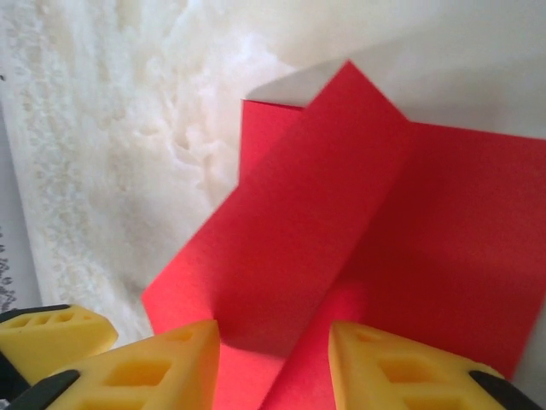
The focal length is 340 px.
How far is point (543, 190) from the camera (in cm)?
6.2
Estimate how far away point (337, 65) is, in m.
0.090
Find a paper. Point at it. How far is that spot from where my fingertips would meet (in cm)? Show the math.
Where the fingertips would meet: at (275, 335), depth ~ 9.3 cm
Paper: at (403, 226), depth ~ 7.8 cm
Forward = object depth - fingertip depth = 7.8 - 9.3 = -1.5 cm
Right of the fingertips ~ 3.0 cm
Down from the fingertips ~ -3.1 cm
Distance = sqrt(forward**2 + right**2 + down**2) = sqrt((-1.5)**2 + 3.0**2 + (-3.1)**2) = 4.6 cm
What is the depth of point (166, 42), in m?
0.146
